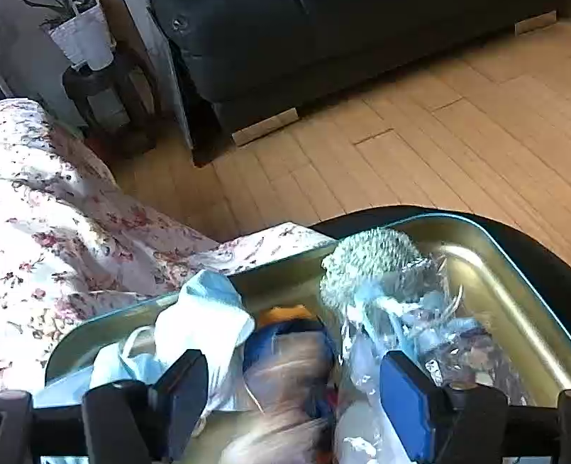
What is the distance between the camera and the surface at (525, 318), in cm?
29.6 centimeters
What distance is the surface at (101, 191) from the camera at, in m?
0.602 meters
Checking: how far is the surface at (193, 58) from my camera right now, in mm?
984 millimeters
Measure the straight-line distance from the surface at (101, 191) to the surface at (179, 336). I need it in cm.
35.8 centimeters
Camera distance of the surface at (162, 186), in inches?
45.4 inches
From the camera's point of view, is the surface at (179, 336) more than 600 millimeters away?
no
